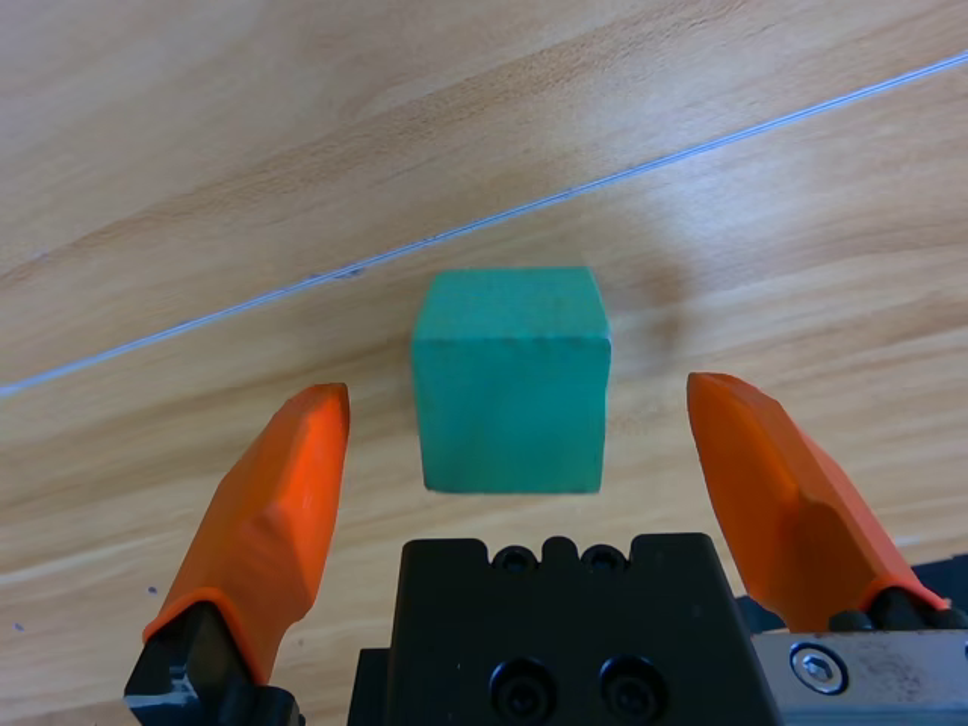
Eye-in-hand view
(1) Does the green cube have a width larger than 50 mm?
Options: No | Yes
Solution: No
